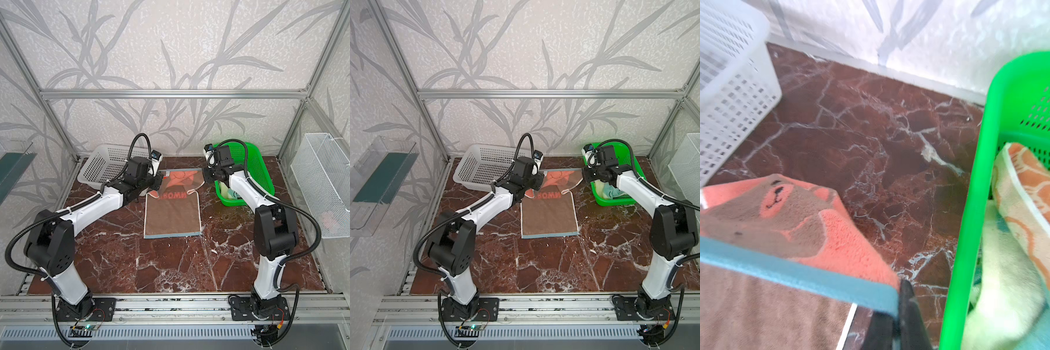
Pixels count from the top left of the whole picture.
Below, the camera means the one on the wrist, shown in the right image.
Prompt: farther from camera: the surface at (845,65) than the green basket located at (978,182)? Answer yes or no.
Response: Yes

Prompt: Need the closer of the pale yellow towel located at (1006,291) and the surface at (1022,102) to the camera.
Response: The pale yellow towel located at (1006,291) is in front.

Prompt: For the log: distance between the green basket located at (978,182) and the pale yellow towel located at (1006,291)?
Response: Best guess: 98 mm.

